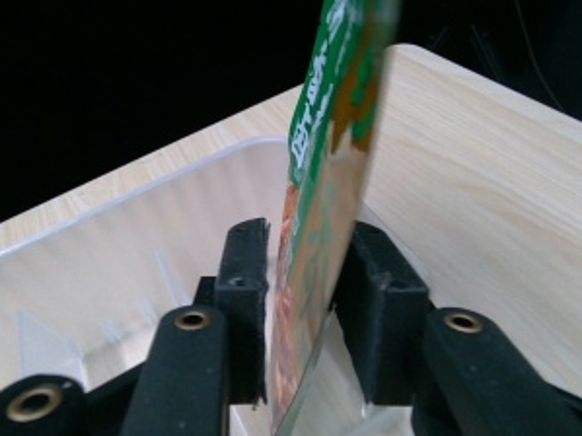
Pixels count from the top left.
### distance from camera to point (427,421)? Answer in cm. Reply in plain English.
7.3 cm from the camera.

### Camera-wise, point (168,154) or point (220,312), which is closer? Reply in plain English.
Point (220,312) is nearer.

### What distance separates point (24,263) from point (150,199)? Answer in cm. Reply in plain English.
I get 7.2 cm.

